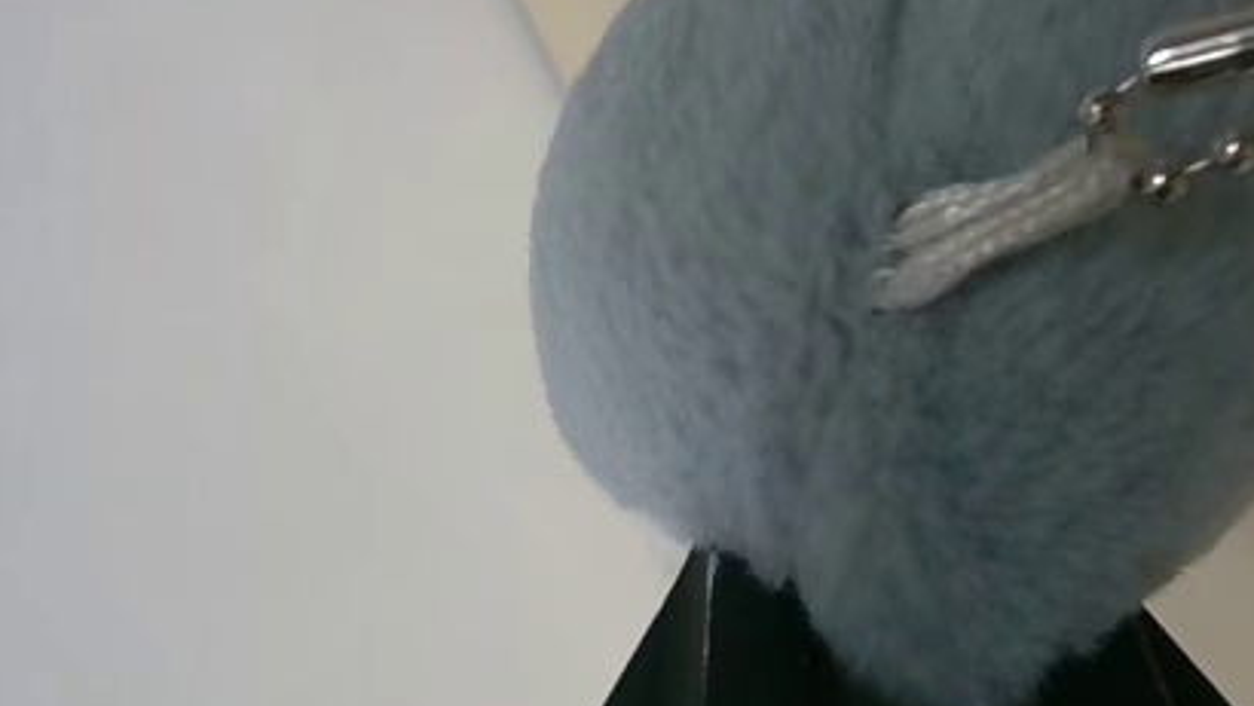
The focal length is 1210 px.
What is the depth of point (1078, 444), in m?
0.065
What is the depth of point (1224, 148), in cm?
6.4
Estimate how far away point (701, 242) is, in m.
0.070
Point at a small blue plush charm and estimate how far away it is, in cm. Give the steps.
Pixel: (879, 328)
Edges: (631, 503), (1217, 87)
Size in the image = √((1217 - 631)² + (503 - 87)²) = 719 px
Real size ≈ 4.1 cm
Distance from the camera = focal length × real size / size in the image = 1210 × 4.1 / 719 = 6.9 cm
